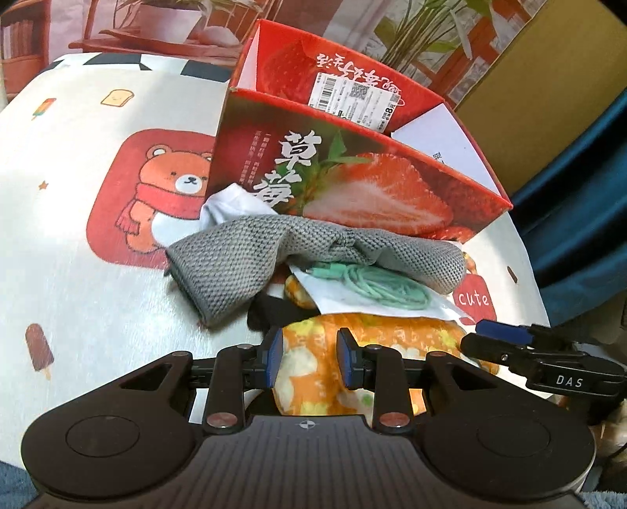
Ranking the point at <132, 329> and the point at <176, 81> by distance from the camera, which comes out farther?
point at <176, 81>
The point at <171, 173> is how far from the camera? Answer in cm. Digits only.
24.8
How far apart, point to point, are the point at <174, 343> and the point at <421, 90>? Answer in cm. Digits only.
42.4
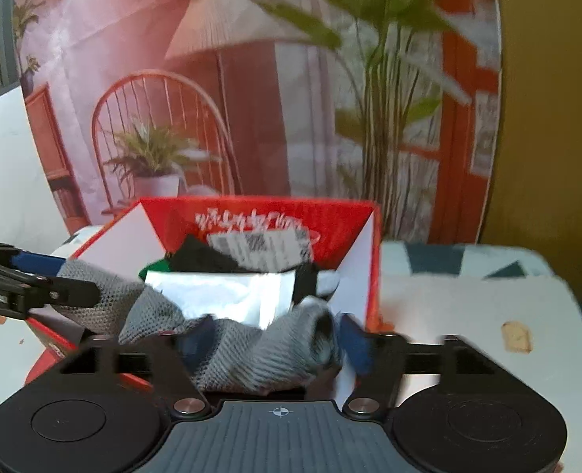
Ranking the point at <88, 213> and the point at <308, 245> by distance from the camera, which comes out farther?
point at <88, 213>
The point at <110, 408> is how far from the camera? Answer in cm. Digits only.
4.6
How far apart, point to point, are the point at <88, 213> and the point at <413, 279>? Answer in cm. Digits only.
93.2
